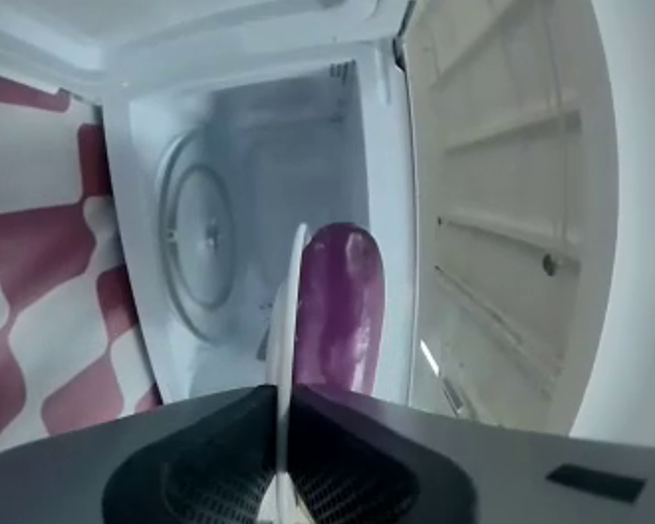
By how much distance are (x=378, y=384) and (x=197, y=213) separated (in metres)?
0.267

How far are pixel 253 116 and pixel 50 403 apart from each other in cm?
41.0

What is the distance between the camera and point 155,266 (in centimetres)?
24.3

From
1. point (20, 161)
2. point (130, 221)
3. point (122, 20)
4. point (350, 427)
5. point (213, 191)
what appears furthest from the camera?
point (213, 191)

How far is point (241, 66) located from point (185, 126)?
13.7 cm

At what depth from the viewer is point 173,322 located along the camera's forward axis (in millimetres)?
273

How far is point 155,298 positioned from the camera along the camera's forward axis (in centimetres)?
25.1

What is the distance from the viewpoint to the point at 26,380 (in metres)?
0.138

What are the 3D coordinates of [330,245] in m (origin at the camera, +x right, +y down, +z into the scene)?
(0.001, -0.008, 0.138)

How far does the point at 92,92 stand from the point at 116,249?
143mm

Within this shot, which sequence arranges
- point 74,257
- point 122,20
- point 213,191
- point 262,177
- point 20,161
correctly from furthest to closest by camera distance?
point 262,177, point 213,191, point 74,257, point 20,161, point 122,20

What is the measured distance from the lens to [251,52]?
0.167m

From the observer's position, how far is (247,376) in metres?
0.318

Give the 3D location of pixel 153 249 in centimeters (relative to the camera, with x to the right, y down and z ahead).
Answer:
(-15.4, -1.0, 23.9)

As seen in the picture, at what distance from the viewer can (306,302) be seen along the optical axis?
137 mm

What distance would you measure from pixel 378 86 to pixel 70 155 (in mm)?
247

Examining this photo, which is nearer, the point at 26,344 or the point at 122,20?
the point at 122,20

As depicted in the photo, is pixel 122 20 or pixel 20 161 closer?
pixel 122 20

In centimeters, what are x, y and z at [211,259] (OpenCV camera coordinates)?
(-14.7, -0.3, 36.3)

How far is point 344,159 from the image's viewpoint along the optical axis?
0.448m

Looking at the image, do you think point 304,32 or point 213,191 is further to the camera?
point 213,191

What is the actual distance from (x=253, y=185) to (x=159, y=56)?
311mm

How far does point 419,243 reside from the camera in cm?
22.1
